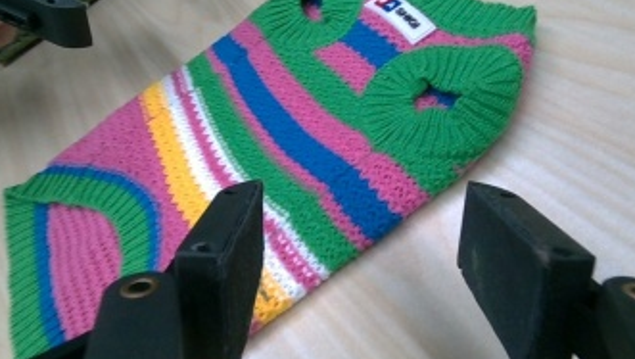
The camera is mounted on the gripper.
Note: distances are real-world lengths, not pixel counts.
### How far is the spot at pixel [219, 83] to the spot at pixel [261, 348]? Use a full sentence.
Between the spot at pixel [219, 83] and the spot at pixel [261, 348], the distance is 139 millimeters.

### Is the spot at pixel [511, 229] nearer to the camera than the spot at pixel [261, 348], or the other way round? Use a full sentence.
Of the spot at pixel [261, 348] and the spot at pixel [511, 229], the lower depth value goes to the spot at pixel [511, 229].

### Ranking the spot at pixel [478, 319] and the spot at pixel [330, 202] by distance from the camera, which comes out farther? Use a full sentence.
From the camera's viewpoint, the farther of the spot at pixel [478, 319] and the spot at pixel [330, 202] is the spot at pixel [330, 202].

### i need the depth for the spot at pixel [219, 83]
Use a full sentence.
From where the picture was taken, the spot at pixel [219, 83] is about 226 millimeters away.

